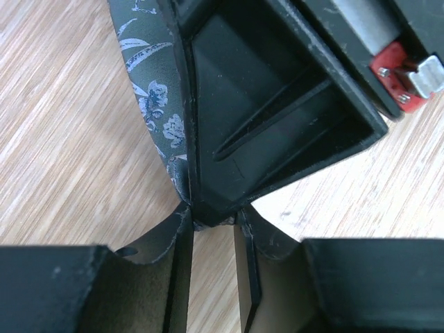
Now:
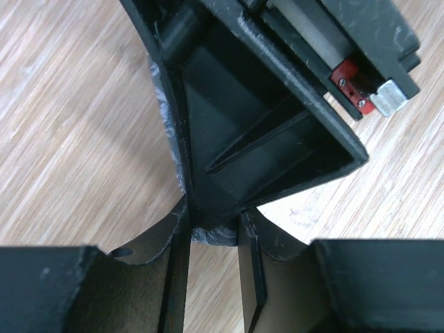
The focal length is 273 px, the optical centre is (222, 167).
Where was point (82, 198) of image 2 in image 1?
[54, 162]
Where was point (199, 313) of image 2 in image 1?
hidden
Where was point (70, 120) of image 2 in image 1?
[42, 85]
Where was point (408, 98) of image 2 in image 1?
moved
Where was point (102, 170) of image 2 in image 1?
[74, 133]
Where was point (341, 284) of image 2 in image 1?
on the gripper
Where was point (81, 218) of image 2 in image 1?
[53, 182]
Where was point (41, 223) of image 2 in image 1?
[11, 188]
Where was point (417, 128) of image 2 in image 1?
hidden
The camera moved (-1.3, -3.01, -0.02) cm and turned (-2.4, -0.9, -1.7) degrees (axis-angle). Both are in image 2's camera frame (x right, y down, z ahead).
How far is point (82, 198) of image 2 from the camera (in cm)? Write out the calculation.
In image 1: (54, 162)
Lens distortion: small
Corrected for the turn = (54, 162) rotated by (2.4, 0.9, 1.7) degrees = (60, 146)
Shift in y = 146 - 198 = -52 px
Pixels from centre = 146 - 167 = -21 px
Depth = (focal length * move down - pixels from centre * move ahead) / shift = (273 * (-3.01) - (-21) * (-0.02)) / (-52) = (-821.73 - 0.42) / (-52) = -822.15 / (-52) = 15.8 cm
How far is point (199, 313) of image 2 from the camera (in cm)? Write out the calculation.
In image 1: hidden, so can't triangulate
Depth by eye ~ 15.6 cm
